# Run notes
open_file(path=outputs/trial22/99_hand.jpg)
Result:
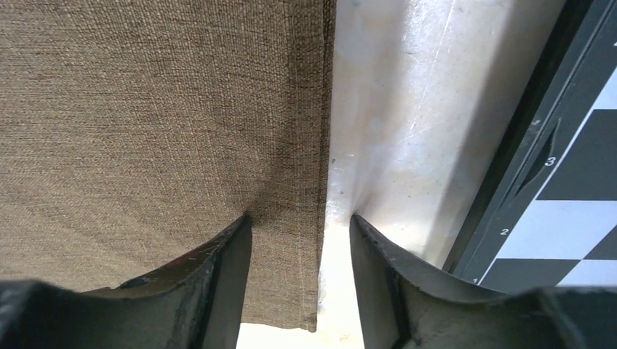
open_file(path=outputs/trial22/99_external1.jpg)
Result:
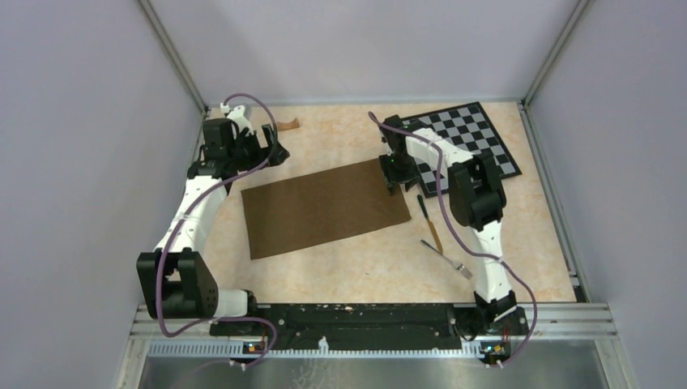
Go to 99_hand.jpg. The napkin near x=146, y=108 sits four inches from the camera.
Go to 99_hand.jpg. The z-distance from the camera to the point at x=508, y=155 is four inches.
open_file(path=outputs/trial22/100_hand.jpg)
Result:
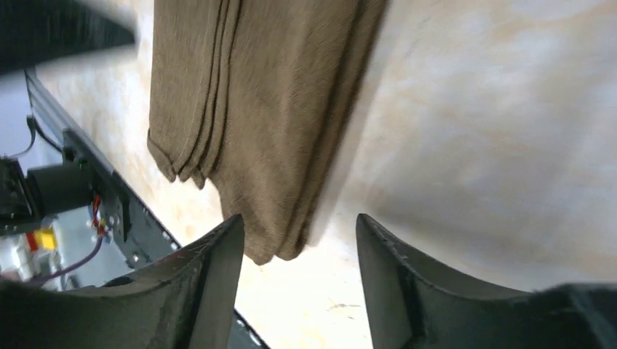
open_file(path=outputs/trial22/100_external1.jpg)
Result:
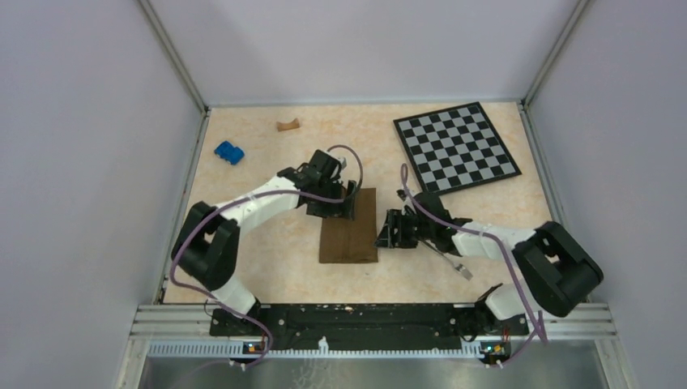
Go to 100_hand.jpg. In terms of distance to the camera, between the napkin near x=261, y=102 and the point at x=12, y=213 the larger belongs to the point at x=12, y=213.
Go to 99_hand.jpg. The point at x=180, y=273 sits three inches from the camera.
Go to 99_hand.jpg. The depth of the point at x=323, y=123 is four inches.
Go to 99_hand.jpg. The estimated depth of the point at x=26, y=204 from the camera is six inches.
